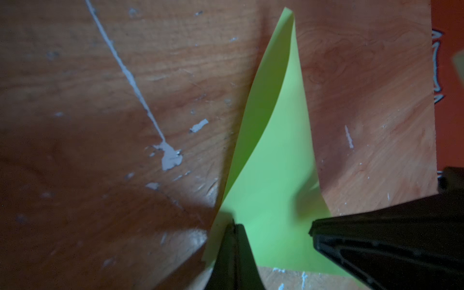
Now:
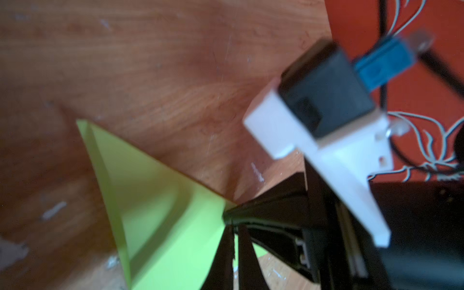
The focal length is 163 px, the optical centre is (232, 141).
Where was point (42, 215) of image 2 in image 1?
[192, 127]
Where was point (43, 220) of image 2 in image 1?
[192, 132]
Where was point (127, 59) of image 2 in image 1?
out of view
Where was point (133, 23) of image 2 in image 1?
out of view
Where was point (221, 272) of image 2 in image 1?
on the gripper
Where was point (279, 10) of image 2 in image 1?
out of view
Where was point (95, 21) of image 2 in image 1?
out of view
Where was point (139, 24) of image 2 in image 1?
out of view
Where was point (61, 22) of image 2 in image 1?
out of view
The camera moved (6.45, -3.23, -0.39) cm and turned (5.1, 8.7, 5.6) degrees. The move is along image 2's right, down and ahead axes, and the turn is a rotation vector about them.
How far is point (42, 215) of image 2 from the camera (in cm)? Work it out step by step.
Same point in image 1: (192, 127)
Lens distortion: small
With the camera's turn undone = (192, 127) rotated by (-5.1, -8.7, -5.6) degrees = (164, 147)
Parallax in x = 164 - 42 = 122 px
Pixels from centre = 164 - 232 = -68 px
Depth = (focal length · move right - pixels from centre · move ahead) / parallax = (163 · 6.45 - (-68) · (-0.39)) / 122 = (1051.35 - 26.52) / 122 = 1024.83 / 122 = 8.4 cm
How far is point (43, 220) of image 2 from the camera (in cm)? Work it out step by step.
Same point in image 1: (192, 132)
Lens distortion: small, but non-square pixels can throw off triangulation
Depth by eye ≈ 8.3 cm
